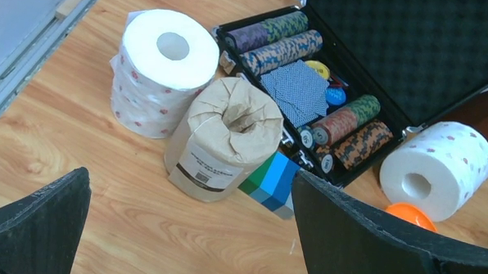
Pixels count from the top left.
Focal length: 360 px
If you packed items into a bag while scanning the picture left to right, would the blue-green block seen at column 270, row 182 go in after the white roll seen at column 164, row 72?
yes
Scanning upward from the bottom edge of the image, which of the tan roll seen at column 223, row 137 or the blue-green block seen at column 270, row 182 do you hit first?
the blue-green block
Which way, right or left, is the wrong direction to pan the camera to centre the white roll seen at column 164, row 72?
right
